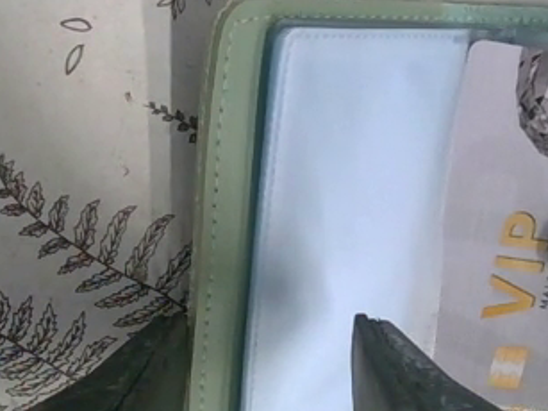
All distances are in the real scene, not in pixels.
Pixel (104, 99) and pixel (36, 150) sit about 0.6 inches from each other.
Comparing pixel (36, 150) with pixel (475, 349), the nearer to the camera is pixel (36, 150).
In camera coordinates, pixel (318, 120) has a depth of 5.8 inches.
The depth of pixel (236, 251) is 5.8 inches.
The straight-line distance between pixel (318, 120) and pixel (236, 251) is 1.2 inches.
Out of pixel (304, 342) and pixel (104, 99), the one further from the camera is pixel (304, 342).
The Euclidean distance from pixel (218, 224) to pixel (475, 349) measures 3.2 inches.
The depth of pixel (218, 224) is 5.7 inches.
